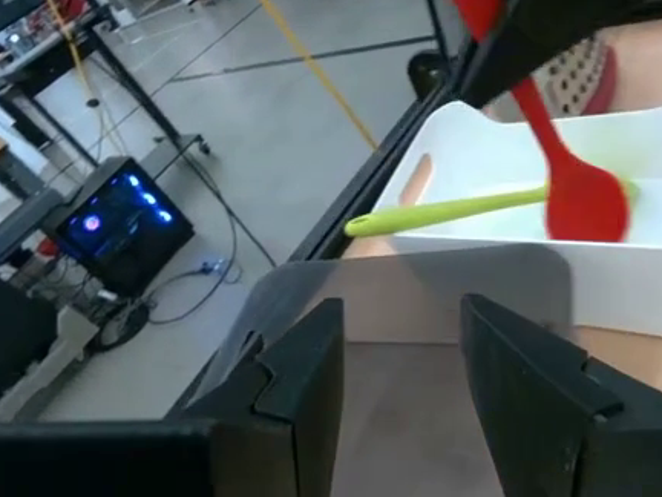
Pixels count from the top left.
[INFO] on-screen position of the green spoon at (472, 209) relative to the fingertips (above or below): Above.
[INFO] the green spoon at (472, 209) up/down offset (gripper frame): Down 1.6 inches.
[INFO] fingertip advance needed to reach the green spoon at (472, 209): 7.8 inches.
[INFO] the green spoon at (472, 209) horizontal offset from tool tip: Right 2.5 inches.
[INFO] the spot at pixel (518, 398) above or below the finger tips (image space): Below.
